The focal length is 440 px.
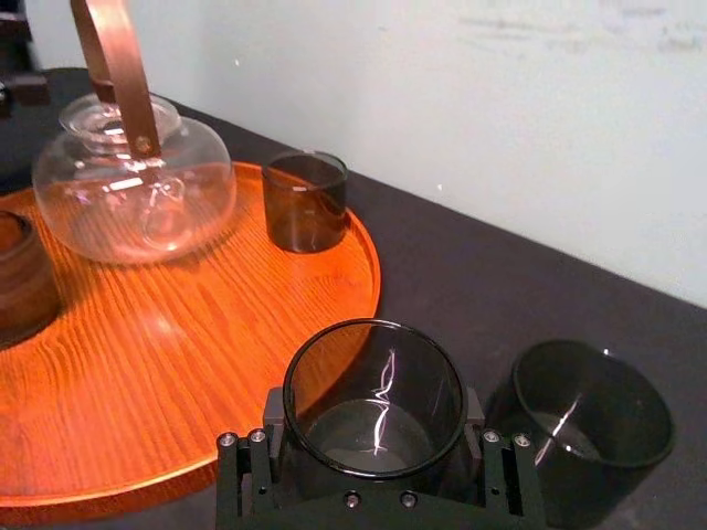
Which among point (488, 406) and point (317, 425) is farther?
point (488, 406)

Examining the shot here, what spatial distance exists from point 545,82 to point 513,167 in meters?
0.072

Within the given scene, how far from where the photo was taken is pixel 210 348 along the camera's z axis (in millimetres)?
266

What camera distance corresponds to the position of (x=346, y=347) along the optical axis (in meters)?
0.189

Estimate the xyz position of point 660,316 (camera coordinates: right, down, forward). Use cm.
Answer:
(22.2, 3.3, 31.5)

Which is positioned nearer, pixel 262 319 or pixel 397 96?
pixel 262 319

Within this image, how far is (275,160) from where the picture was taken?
34.8cm

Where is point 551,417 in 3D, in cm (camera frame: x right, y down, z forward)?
(10.7, 8.0, 23.7)

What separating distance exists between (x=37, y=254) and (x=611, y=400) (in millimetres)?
320

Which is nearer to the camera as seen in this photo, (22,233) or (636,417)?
(636,417)

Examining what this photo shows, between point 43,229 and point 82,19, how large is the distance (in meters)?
0.164

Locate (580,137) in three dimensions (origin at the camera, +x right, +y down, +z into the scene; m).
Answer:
(0.174, -0.104, 0.334)

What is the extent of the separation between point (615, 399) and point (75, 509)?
9.71 inches

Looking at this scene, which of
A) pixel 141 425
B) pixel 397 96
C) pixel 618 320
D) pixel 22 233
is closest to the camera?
pixel 141 425

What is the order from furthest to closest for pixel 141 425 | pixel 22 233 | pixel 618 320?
pixel 618 320
pixel 22 233
pixel 141 425

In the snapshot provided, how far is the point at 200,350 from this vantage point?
10.38 inches

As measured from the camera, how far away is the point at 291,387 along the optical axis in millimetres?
169

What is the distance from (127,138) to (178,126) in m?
0.060

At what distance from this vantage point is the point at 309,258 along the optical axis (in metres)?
0.342

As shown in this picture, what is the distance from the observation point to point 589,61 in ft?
1.014

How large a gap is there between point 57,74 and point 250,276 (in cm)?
66.2

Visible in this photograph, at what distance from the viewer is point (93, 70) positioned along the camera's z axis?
0.330 m

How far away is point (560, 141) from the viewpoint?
345 mm
